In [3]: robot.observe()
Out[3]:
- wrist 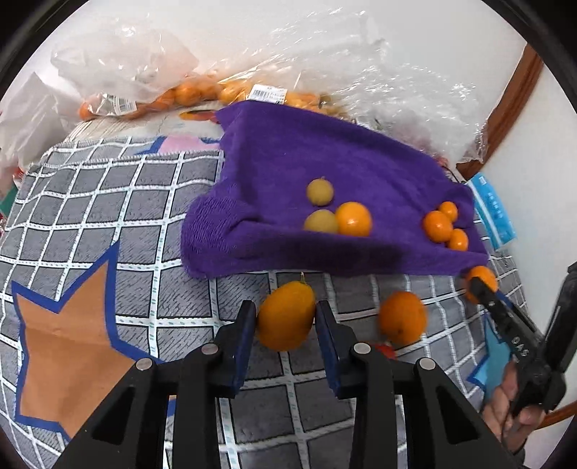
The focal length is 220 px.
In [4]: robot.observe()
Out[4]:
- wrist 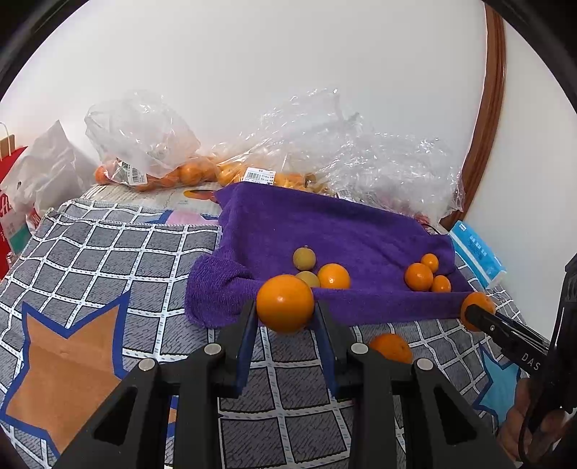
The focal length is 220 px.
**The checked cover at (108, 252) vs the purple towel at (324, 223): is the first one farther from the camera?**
nope

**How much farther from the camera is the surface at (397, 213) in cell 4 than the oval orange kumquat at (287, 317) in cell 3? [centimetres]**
29.2cm

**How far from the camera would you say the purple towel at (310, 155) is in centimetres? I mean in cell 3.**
24.0cm

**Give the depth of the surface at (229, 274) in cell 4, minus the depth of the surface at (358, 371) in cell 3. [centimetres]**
8.2cm

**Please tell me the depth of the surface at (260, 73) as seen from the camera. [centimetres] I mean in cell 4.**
32.9cm

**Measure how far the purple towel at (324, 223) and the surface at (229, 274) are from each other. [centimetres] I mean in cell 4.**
21.2cm

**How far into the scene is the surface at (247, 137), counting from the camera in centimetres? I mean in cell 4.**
35.0cm

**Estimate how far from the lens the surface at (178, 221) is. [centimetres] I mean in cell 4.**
25.4cm

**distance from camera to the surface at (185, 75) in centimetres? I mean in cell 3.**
23.0cm

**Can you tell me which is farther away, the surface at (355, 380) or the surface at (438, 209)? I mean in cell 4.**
the surface at (438, 209)

